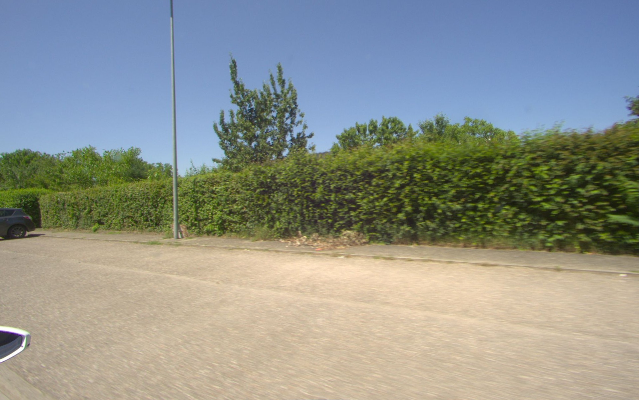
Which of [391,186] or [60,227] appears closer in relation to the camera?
[391,186]

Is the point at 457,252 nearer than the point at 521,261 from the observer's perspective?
No

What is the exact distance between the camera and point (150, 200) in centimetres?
1384

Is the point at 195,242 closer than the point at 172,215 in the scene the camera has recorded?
Yes

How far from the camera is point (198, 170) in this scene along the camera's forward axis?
1366cm

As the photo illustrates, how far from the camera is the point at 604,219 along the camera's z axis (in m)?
6.20

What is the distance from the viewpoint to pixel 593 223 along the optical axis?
611cm

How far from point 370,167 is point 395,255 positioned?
250cm

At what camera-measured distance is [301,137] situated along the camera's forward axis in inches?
570

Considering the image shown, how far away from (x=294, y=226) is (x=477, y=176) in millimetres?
5035

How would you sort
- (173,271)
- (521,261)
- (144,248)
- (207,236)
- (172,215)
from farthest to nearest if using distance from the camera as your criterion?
(172,215) > (207,236) > (144,248) > (173,271) > (521,261)

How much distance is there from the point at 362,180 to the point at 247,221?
169 inches

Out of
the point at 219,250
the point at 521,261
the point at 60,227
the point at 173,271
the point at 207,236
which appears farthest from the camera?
the point at 60,227

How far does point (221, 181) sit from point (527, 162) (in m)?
9.04

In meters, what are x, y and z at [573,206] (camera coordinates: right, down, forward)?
(4.96, 0.02, 6.39)

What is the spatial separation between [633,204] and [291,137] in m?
11.0

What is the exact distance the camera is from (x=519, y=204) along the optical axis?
6829 mm

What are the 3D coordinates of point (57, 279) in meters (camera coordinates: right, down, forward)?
(-5.33, 1.42, 6.63)

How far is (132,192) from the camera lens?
14.5 m

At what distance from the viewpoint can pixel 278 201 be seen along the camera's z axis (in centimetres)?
1004

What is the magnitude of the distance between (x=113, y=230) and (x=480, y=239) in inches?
623

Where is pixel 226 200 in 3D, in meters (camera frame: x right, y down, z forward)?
(-3.21, -0.18, 11.23)

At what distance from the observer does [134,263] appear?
794 cm
